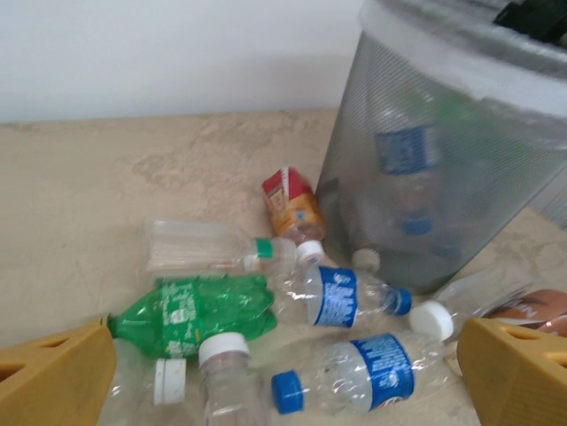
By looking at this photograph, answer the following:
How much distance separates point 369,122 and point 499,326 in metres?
0.28

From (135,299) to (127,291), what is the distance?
13 millimetres

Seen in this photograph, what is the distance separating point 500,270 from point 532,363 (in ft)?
1.30

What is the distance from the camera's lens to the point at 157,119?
0.59 metres

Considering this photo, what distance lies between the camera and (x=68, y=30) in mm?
478

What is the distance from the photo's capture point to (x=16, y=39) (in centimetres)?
46.1

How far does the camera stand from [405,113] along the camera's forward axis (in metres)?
0.30

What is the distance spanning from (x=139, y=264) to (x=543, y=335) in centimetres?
36.0

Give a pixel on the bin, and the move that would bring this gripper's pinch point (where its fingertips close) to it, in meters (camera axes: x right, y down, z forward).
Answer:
[496,115], offset (0.157, -0.103, 0.155)

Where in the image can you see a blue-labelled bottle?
(406, 149)

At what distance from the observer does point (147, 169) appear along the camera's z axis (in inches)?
19.17

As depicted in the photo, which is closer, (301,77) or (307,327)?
(307,327)

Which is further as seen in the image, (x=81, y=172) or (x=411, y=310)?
(x=81, y=172)

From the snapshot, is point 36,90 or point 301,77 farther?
point 301,77

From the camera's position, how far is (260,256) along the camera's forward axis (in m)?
0.36

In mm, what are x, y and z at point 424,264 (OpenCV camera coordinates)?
(155, 58, 368)

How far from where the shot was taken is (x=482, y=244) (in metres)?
0.36

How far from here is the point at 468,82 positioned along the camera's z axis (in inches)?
9.64

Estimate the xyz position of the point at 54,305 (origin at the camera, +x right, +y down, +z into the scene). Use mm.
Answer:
(-208, 87, 315)
